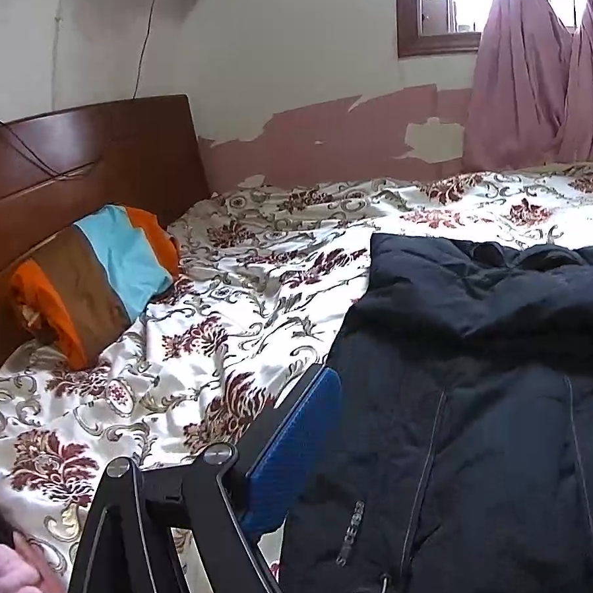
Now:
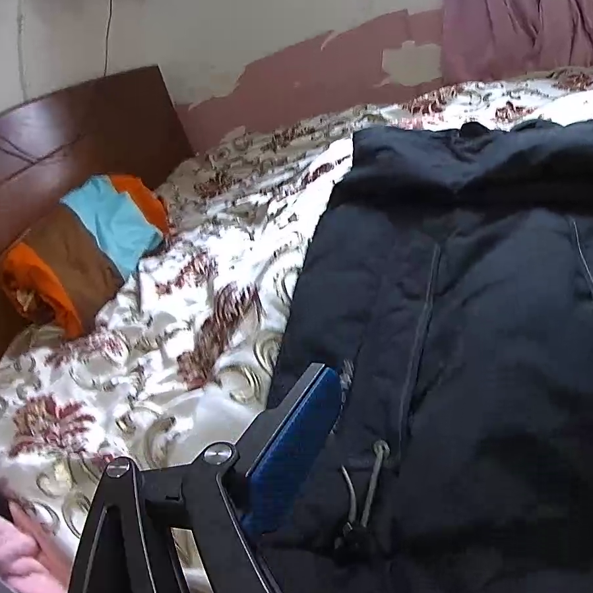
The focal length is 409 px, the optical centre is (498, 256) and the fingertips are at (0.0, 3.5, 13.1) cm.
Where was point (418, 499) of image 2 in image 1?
out of view
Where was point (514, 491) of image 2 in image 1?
out of view
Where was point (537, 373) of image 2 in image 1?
[519, 543]
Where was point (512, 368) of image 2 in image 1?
[498, 534]
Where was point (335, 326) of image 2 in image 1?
[347, 466]
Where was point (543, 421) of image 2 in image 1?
[521, 585]
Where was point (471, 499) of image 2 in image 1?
out of view
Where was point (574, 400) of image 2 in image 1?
[547, 570]
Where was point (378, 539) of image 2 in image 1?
out of view
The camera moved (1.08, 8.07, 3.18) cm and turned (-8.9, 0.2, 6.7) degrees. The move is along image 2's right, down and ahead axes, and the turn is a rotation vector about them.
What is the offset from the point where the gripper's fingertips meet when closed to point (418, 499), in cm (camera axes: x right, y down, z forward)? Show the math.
In image 1: out of view, so can't triangulate
Depth by eye: about 14.5 cm
Right of the camera: about -3.3 cm
Down from the camera: about 10.0 cm
From the fingertips = (right, down, depth) - fingertips = (-3.3, 10.0, 14.5) - (0.0, 3.5, 13.1) = (-3.3, 6.5, 1.4) cm
Would the fingertips close on that exact spot? no
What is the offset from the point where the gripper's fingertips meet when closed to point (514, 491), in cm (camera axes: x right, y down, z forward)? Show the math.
In image 1: out of view, so can't triangulate
Depth by eye: about 15.0 cm
Right of the camera: about 0.7 cm
Down from the camera: about 9.8 cm
From the fingertips = (right, down, depth) - fingertips = (0.7, 9.8, 15.0) - (0.0, 3.5, 13.1) = (0.7, 6.3, 1.9) cm
Would the fingertips close on that exact spot? no
